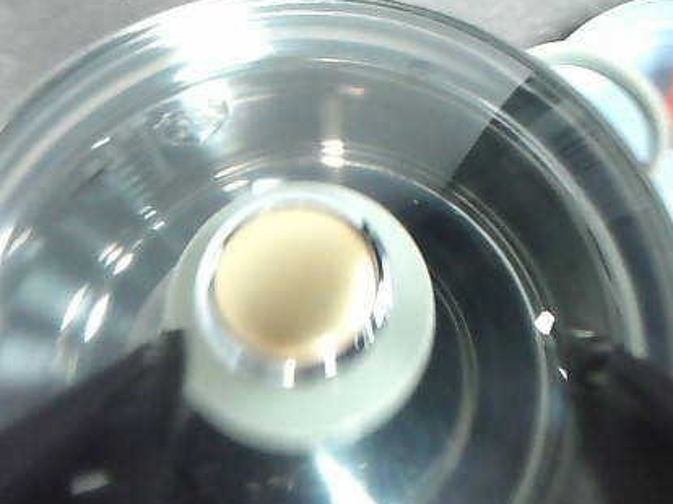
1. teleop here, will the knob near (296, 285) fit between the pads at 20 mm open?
no
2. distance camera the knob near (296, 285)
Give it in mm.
178 mm
